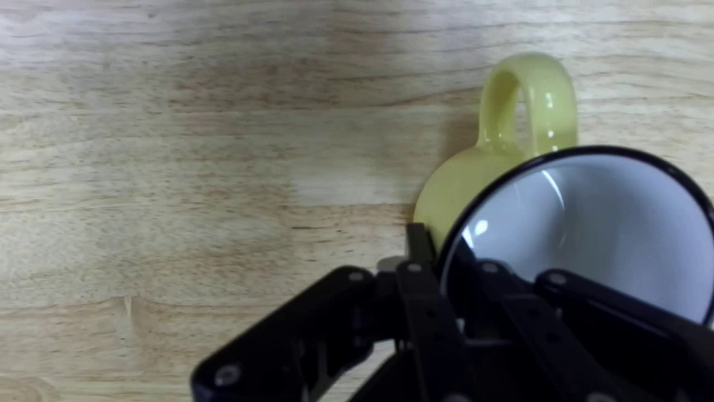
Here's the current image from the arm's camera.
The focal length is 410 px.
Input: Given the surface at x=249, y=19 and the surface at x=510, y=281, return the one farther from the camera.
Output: The surface at x=249, y=19 is farther.
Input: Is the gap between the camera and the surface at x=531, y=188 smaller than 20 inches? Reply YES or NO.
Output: YES
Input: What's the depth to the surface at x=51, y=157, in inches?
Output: About 8.6 inches.
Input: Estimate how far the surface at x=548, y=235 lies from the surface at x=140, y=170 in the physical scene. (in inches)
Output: roughly 8.4 inches
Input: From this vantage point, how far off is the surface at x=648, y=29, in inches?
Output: I'd say 7.7 inches.
